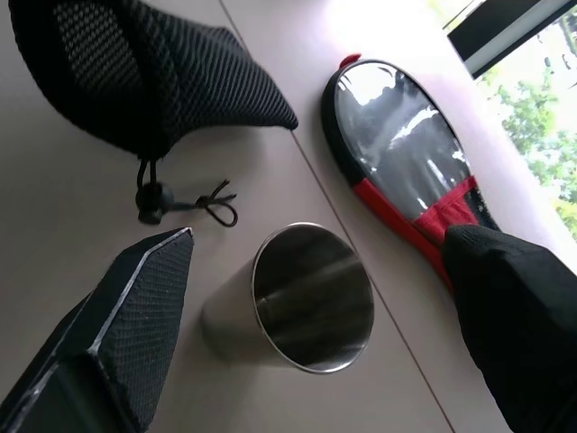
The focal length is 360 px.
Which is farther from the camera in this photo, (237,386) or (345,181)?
(345,181)

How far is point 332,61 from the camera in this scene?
395mm

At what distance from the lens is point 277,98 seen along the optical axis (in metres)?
0.240

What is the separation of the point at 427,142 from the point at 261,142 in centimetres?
23.1

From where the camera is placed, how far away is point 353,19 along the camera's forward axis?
18.51 inches

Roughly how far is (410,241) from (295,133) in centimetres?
14.4

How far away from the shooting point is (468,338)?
0.084 metres

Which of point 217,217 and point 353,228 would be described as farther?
point 353,228

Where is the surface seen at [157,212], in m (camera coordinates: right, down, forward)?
(-0.052, -0.002, 0.144)

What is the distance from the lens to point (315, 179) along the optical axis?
0.296 m

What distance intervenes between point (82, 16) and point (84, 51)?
1.1 cm

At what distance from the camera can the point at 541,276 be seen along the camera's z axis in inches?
2.53

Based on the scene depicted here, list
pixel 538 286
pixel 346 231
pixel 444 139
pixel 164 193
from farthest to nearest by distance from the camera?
pixel 444 139 > pixel 346 231 > pixel 164 193 > pixel 538 286

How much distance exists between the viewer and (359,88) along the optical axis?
0.367 metres

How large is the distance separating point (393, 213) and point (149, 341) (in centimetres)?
27.7

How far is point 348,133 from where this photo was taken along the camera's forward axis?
0.326 metres

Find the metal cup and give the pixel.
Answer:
[303,303]

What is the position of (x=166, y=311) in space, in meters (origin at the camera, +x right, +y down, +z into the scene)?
(-0.026, 0.021, 0.079)
